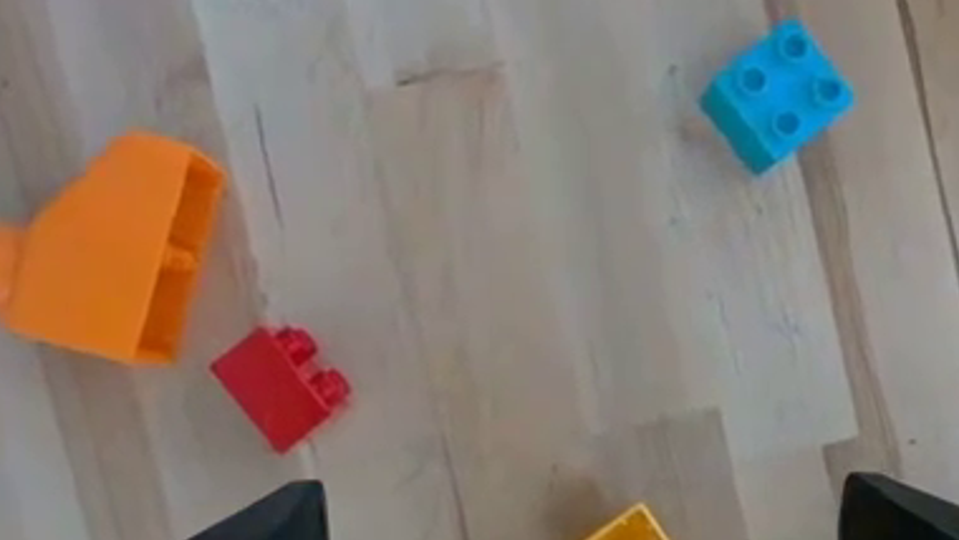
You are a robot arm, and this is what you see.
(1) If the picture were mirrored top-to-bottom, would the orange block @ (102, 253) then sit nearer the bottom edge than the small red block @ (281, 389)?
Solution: Yes.
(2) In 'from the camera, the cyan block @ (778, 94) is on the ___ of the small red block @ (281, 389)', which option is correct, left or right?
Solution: Right.
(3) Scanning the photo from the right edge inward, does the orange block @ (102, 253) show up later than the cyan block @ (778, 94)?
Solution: Yes.
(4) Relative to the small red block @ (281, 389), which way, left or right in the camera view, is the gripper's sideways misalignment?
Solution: Right.
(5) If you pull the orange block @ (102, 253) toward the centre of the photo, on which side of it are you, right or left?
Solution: Right.
